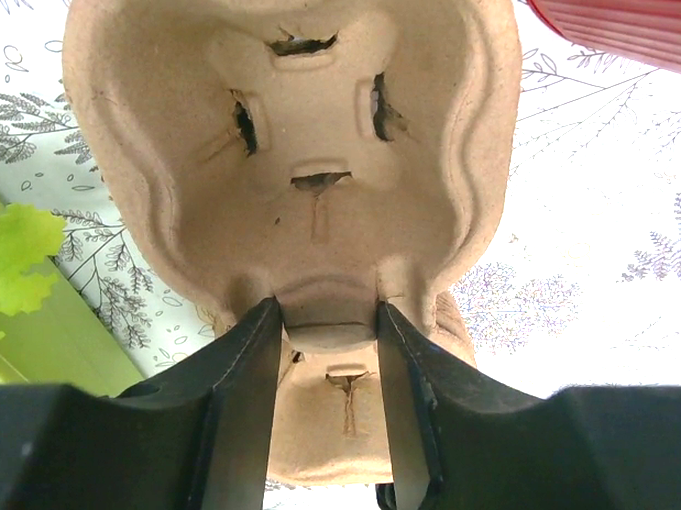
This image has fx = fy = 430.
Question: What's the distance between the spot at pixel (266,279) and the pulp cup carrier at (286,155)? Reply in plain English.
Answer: Around 1.8 inches, point to point.

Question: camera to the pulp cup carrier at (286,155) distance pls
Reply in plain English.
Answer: The camera is 6.2 inches from the pulp cup carrier at (286,155).

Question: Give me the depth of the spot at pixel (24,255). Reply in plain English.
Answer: Looks like 5.1 inches.

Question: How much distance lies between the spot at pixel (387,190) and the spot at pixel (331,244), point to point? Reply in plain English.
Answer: Roughly 1.2 inches.

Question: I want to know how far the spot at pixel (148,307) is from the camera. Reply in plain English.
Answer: I'd estimate 8.8 inches.

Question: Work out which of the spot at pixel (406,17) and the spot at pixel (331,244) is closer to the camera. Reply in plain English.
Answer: Looks like the spot at pixel (406,17).

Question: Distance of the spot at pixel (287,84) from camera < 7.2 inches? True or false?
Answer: True

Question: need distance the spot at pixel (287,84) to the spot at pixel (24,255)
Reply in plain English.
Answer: Close to 3.9 inches.

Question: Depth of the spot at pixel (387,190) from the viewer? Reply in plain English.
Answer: Maybe 6.1 inches.

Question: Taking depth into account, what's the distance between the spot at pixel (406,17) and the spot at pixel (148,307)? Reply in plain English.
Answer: About 7.2 inches.

